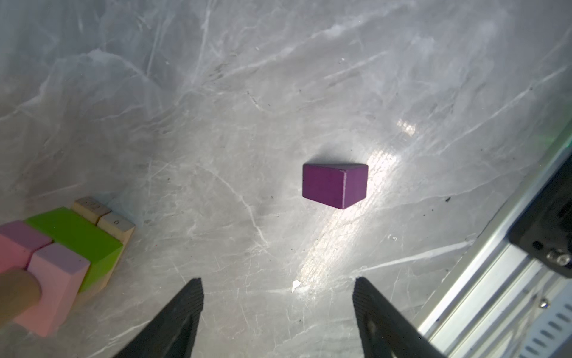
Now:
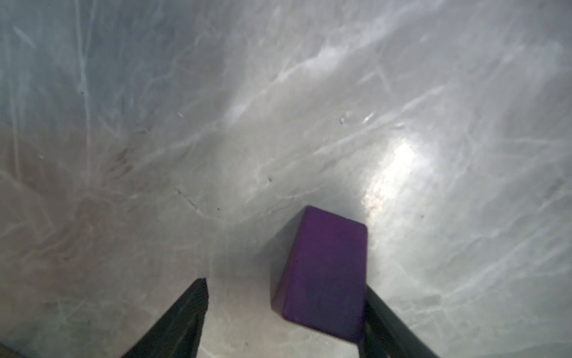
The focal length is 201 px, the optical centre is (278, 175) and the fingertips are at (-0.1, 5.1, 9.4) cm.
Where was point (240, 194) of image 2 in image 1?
[282, 97]
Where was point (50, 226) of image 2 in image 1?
[160, 108]
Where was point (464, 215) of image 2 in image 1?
[394, 119]
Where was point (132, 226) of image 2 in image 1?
[214, 112]
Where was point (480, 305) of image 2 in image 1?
[401, 172]
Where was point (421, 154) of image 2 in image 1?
[375, 84]
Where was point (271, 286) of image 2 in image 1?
[292, 157]
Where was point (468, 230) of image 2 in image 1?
[396, 127]
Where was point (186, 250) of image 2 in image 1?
[245, 130]
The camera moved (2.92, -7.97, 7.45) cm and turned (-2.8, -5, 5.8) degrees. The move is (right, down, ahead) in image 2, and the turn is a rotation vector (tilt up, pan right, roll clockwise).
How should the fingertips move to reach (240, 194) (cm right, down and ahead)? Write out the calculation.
Same point in image 1: (282, 97)
Lens distortion: small, but non-square pixels can throw off triangulation
Depth by eye ≈ 9.3 cm
Right of the camera = (x − centre x) × depth / focal length = (240 − 278) × 9.3 / 201 = -1.8 cm
Down from the camera = (y − centre y) × depth / focal length = (194 − 175) × 9.3 / 201 = 0.9 cm
From the fingertips = (right, down, depth) − fingertips = (-1.8, 0.9, 9.3) − (-0.1, 5.1, 9.4) = (-1.7, -4.2, -0.1) cm
If I closed now, would that point be between the fingertips? no
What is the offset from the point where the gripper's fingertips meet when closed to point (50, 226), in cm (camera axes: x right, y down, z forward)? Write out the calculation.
Same point in image 1: (160, 108)
Lens distortion: small
Without the rotation = (160, 108) rotated by (2.8, 5, -5.8) degrees = (175, 111)
Parallax in x = 175 − 50 = 125 px
Pixels from centre = 175 − 278 = -103 px
Depth = (focal length × move right − pixels from centre × move ahead) / parallax = (201 × 2.92 − (-103) × 7.45) / 125 = (586.92 − (-767.35)) / 125 = 1354.27 / 125 = 10.8 cm
Right of the camera = (x − centre x) × depth / focal length = (50 − 278) × 10.8 / 201 = -12.3 cm
Down from the camera = (y − centre y) × depth / focal length = (226 − 175) × 10.8 / 201 = 2.7 cm
From the fingertips = (right, down, depth) − fingertips = (-12.3, 2.7, 10.8) − (-0.1, 5.1, 9.4) = (-12.2, -2.4, 1.4) cm
If I closed now, would that point be between the fingertips? no
